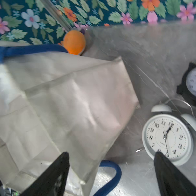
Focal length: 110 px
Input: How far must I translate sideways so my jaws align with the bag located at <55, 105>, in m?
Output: left by 0.080
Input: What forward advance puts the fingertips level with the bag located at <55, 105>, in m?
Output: 0.076
